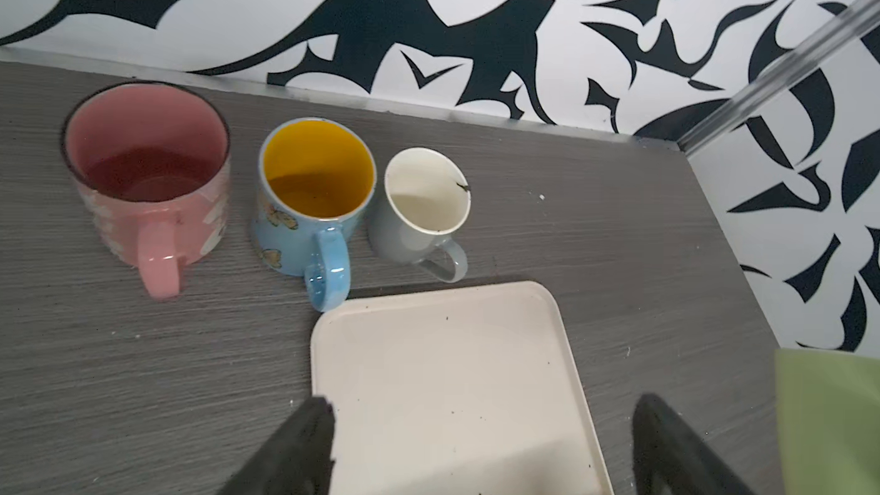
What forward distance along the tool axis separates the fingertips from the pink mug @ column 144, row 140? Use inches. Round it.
9 inches forward.
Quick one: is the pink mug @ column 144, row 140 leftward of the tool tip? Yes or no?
Yes.
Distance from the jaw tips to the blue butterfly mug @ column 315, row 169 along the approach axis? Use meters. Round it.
About 0.26 meters along the axis.
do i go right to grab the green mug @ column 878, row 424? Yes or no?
Yes.
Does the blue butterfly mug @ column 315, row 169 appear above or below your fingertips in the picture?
In the picture, the blue butterfly mug @ column 315, row 169 is above the fingertips.
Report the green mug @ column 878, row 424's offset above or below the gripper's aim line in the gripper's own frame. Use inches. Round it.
Shift 4 inches down.
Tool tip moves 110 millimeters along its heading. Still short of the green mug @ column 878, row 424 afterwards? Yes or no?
No.
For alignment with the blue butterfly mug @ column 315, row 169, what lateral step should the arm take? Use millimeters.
136 millimeters to the left, more or less.
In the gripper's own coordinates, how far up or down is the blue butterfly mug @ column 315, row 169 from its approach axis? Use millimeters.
You'd move 63 millimeters down.
